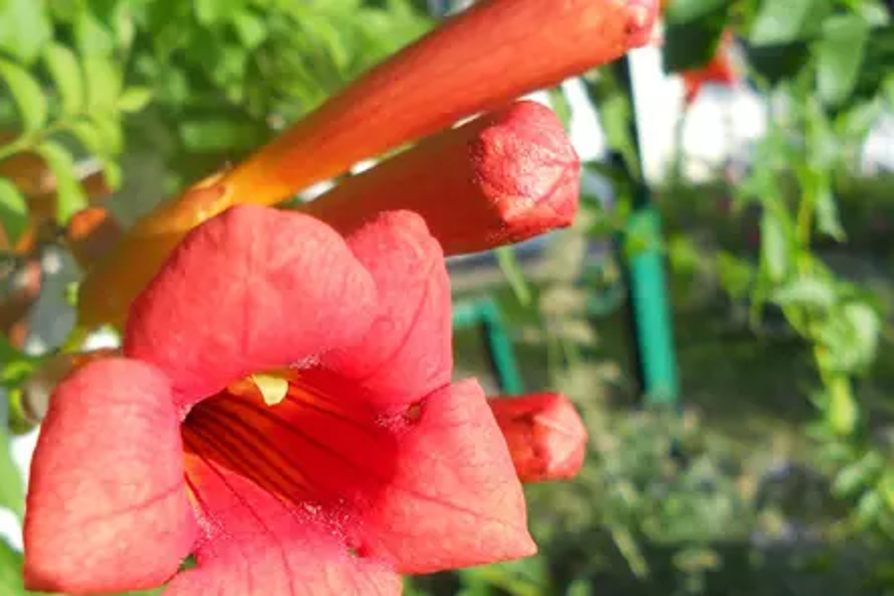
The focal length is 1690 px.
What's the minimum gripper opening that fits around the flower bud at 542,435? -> 0.5 inches.
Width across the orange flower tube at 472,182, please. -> 0.6 inches.
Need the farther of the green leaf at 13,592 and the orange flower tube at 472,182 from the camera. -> The green leaf.
